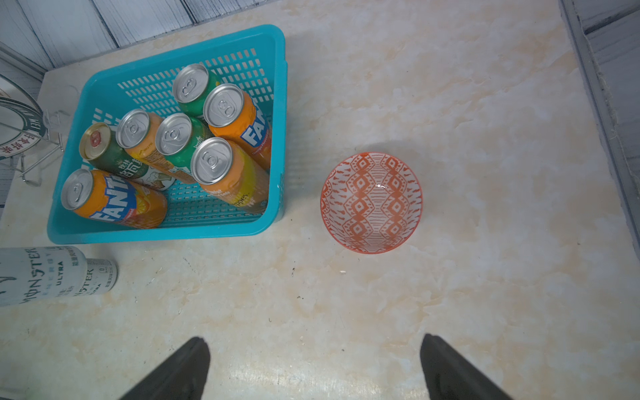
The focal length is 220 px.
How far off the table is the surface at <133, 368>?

0.000 m

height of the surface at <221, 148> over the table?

0.116 m

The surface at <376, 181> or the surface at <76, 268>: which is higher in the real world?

the surface at <76, 268>

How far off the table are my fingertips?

0.211 m

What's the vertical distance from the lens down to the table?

0.312 m

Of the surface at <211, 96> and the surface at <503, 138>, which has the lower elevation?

the surface at <503, 138>

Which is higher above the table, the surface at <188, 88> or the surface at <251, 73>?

the surface at <188, 88>

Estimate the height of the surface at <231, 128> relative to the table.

0.110 m

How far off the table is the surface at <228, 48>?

0.093 m

